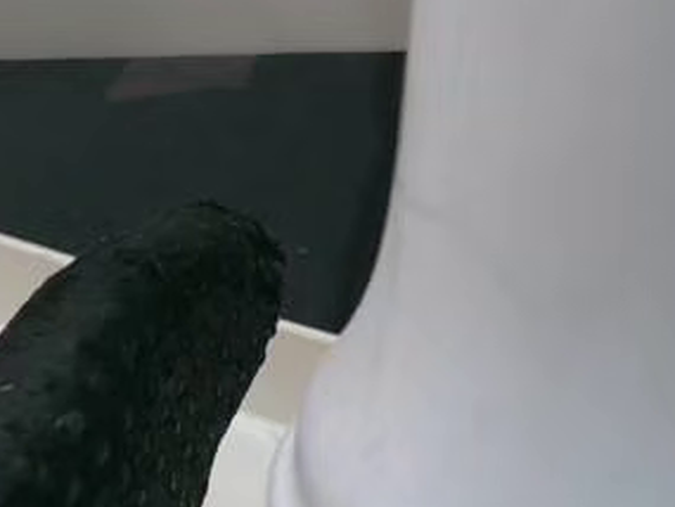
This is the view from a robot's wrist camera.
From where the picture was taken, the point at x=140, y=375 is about 0.074 m away.
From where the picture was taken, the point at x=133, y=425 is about 0.072 m away.
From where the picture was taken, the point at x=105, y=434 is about 0.069 m away.
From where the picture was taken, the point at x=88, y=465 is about 0.067 m away.
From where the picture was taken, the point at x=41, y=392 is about 0.067 m away.
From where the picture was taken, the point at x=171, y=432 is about 0.076 m away.
